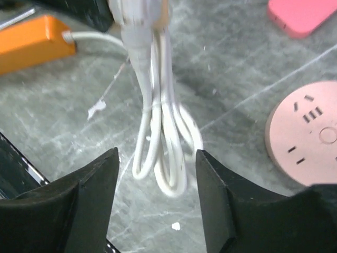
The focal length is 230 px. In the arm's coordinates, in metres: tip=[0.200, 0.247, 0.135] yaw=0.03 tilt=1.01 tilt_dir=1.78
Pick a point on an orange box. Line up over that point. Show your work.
Orange box: pixel (13, 44)
Where the gripper would land: (169, 153)
Error right in the picture ≈ -0.214 m
Error up in the picture ≈ 0.135 m
Picture right, in the arm's axes = (cos(yaw), sin(yaw)) = (cos(0.03), sin(0.03)) = (1.000, 0.030)
Picture up, in the arm's axes = (-sin(yaw), cos(yaw)) = (-0.030, 1.000)
Move = error right * picture right + error up * picture up = -0.214 * (1.000, 0.030) + 0.135 * (-0.030, 1.000) = (-0.218, 0.129) m
Goal = tip + move = (0.200, 0.247) + (-0.218, 0.129) = (-0.018, 0.376) m
Length of the move = sqrt((-0.218)^2 + 0.129^2) = 0.253 m
Lined up to begin with (within 0.02 m)? 0.253 >= 0.02, so no
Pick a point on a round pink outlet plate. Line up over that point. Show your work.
Round pink outlet plate: pixel (326, 134)
Where the gripper would land: (169, 153)
Error right in the picture ≈ 0.129 m
Error up in the picture ≈ 0.015 m
Picture right, in the arm's axes = (cos(yaw), sin(yaw)) = (cos(0.03), sin(0.03)) = (1.000, 0.030)
Picture up, in the arm's axes = (-sin(yaw), cos(yaw)) = (-0.030, 1.000)
Move = error right * picture right + error up * picture up = 0.129 * (1.000, 0.030) + 0.015 * (-0.030, 1.000) = (0.129, 0.019) m
Goal = tip + move = (0.200, 0.247) + (0.129, 0.019) = (0.329, 0.266) m
Length of the move = sqrt(0.129^2 + 0.019^2) = 0.130 m
Lined up to begin with (within 0.02 m)? 0.130 >= 0.02, so no
